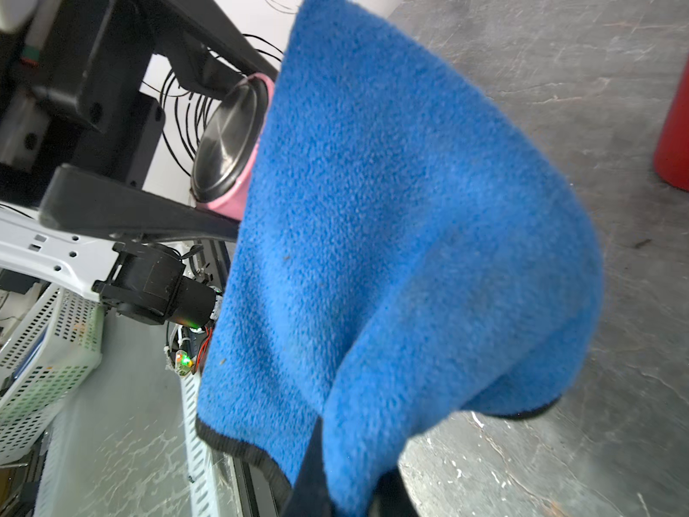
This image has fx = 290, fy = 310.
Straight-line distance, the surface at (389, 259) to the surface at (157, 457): 48.0 cm.
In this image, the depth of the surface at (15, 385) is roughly 50.9 cm.
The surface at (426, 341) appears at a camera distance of 6.5 cm.
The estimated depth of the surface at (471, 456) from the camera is 21.5 cm.
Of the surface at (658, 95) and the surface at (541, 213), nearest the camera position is the surface at (541, 213).
